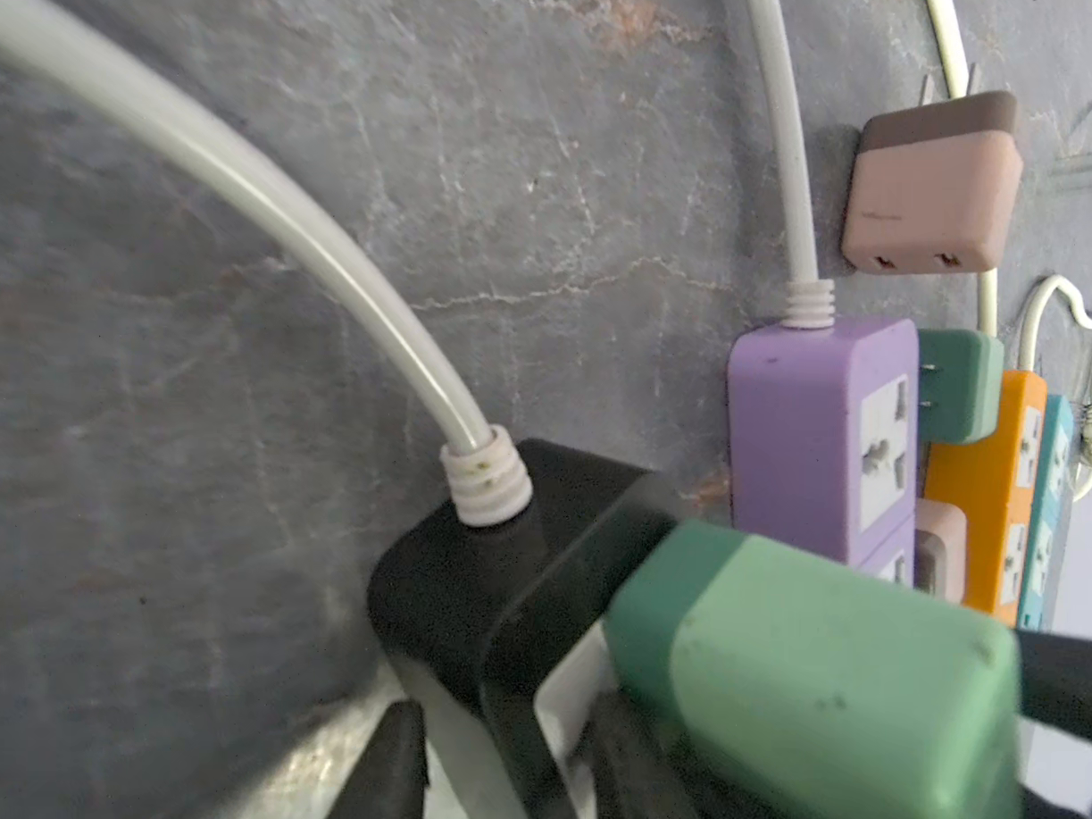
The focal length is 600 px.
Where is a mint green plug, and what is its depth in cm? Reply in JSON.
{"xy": [838, 689], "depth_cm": 7.0}
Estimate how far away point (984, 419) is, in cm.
23.7
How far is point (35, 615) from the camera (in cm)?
7.5
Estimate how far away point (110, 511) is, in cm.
7.9
